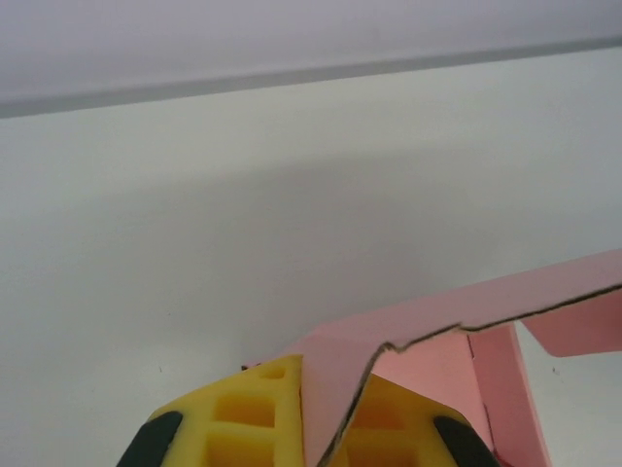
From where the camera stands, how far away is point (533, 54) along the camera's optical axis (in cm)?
48.9

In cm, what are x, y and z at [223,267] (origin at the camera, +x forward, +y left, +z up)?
(29.1, 6.5, -2.6)

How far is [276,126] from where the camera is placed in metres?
0.370

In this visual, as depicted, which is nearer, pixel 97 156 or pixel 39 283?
pixel 39 283

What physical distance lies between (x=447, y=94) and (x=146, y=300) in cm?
36.8

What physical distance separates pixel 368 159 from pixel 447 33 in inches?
8.59

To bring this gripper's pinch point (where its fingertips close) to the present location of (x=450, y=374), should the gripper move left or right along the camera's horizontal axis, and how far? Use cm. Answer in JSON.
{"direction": "right", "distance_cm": 9.7}

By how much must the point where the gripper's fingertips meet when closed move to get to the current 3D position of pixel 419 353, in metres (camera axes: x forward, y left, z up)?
(0.173, -0.076, -0.050)

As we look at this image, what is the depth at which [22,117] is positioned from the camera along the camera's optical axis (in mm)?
347

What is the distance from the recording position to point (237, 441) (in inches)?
2.28

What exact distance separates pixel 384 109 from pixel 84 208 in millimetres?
297

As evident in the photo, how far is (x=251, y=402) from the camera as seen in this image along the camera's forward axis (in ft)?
0.233

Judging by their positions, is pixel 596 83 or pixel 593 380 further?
pixel 596 83

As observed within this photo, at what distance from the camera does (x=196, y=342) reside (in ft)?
0.855

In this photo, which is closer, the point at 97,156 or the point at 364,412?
the point at 364,412

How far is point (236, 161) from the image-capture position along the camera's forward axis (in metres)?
0.344

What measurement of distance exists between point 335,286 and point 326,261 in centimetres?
2.2

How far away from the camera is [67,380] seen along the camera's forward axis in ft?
0.789

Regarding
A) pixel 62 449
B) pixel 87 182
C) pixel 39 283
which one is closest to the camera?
pixel 62 449

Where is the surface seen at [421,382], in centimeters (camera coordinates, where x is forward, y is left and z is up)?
(25.8, -7.7, -10.1)

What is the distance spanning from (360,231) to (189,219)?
14.1 cm

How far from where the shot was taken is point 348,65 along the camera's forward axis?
43.6 cm

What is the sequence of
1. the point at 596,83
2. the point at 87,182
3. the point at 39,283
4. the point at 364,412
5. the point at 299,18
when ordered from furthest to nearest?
the point at 596,83 → the point at 299,18 → the point at 87,182 → the point at 39,283 → the point at 364,412

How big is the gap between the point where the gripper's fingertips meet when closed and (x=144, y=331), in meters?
0.206

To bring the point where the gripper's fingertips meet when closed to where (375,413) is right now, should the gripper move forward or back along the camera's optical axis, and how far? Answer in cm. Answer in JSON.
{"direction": "back", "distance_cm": 2.2}

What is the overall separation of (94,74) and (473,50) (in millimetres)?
435

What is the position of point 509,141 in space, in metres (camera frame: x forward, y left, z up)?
(0.392, -0.209, 0.095)
